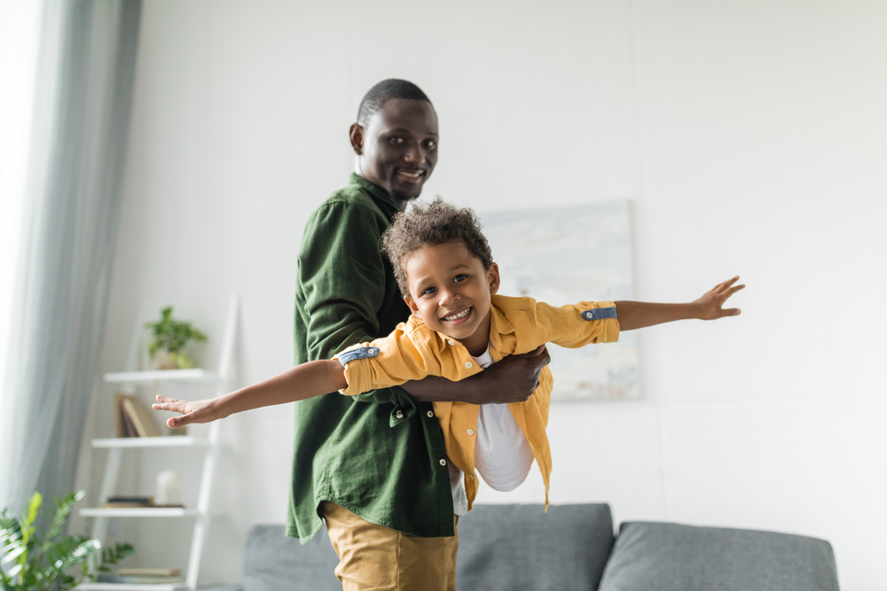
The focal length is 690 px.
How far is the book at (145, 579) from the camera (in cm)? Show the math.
Edge pixels: (97, 578), (183, 580)
Physical size ~ 34.0 cm
Apparent size = sqrt((183 - 97)**2 + (580 - 578)**2) = 86 px
Depth = focal length * physical size / apparent size = 690 * 34.0 / 86 = 272.8 cm
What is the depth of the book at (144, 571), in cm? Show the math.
Edge pixels: (115, 571), (181, 573)
Physical size ~ 26.3 cm
Apparent size = sqrt((181 - 115)**2 + (573 - 571)**2) = 66 px
Depth = focal length * physical size / apparent size = 690 * 26.3 / 66 = 275.0 cm
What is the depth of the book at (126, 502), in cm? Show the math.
Edge pixels: (105, 502), (154, 502)
Physical size ~ 19.9 cm
Apparent size = 154 - 105 = 49 px
Depth = focal length * physical size / apparent size = 690 * 19.9 / 49 = 280.2 cm
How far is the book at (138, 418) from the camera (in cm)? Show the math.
Edge pixels: (116, 395), (160, 435)
Physical size ~ 25.3 cm
Apparent size = sqrt((160 - 116)**2 + (435 - 395)**2) = 59 px
Depth = focal length * physical size / apparent size = 690 * 25.3 / 59 = 295.9 cm
